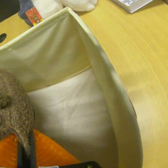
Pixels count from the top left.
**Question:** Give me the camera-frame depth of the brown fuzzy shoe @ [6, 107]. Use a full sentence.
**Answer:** The distance between the lens and the brown fuzzy shoe @ [6, 107] is 4.8 inches.

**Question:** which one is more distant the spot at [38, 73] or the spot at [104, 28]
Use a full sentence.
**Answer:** From the camera's viewpoint, the farther of the spot at [38, 73] and the spot at [104, 28] is the spot at [104, 28].

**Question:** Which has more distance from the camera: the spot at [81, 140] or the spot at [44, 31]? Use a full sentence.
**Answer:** Given the spot at [44, 31] and the spot at [81, 140], the farther one from the lens is the spot at [81, 140].

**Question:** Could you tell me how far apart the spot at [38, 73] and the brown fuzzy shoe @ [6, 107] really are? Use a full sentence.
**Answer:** The actual distance between the spot at [38, 73] and the brown fuzzy shoe @ [6, 107] is close to 4.6 inches.

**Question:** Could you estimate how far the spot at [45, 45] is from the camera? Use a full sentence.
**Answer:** Measured from the camera, the spot at [45, 45] is 6.8 inches away.

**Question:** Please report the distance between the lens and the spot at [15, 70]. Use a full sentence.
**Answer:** Measured from the camera, the spot at [15, 70] is 7.8 inches away.

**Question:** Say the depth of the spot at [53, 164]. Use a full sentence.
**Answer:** The spot at [53, 164] is at a depth of 3.2 inches.

